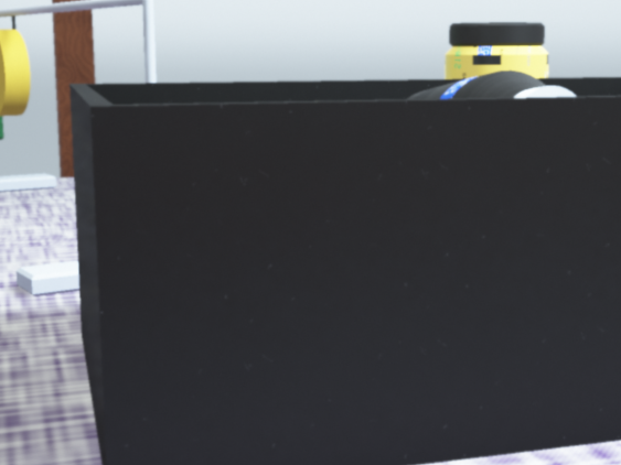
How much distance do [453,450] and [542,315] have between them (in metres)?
0.054

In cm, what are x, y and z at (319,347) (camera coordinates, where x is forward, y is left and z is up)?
(33.6, -0.3, -3.6)

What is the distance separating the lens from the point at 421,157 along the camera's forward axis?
334 mm

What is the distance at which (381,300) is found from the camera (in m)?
0.338

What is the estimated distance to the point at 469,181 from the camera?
33.9 cm

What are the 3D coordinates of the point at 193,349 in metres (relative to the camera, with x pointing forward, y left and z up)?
(0.326, 0.035, -0.036)

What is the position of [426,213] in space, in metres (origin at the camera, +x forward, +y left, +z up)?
(0.337, -0.037, 0.006)

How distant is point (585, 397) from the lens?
1.190 ft

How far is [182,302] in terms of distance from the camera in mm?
323

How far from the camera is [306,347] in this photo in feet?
1.099

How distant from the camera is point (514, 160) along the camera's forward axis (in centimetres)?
34.2

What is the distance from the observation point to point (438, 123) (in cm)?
33.3

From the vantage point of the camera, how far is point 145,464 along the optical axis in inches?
12.93

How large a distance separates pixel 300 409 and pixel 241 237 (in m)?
0.059

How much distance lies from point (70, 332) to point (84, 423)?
0.134 meters
